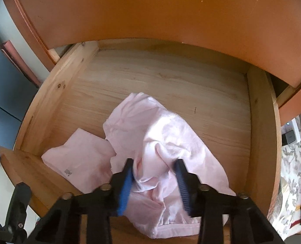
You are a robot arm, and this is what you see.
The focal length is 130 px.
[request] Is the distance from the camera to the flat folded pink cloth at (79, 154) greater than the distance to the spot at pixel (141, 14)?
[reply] Yes.
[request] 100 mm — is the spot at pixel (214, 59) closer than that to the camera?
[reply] No.
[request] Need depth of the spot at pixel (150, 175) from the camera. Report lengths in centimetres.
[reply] 9.9 cm.
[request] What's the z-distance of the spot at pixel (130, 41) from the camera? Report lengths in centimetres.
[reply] 24.4 cm.
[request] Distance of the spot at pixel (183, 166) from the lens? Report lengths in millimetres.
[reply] 97 mm.
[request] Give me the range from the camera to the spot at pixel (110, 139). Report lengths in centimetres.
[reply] 14.7 cm.
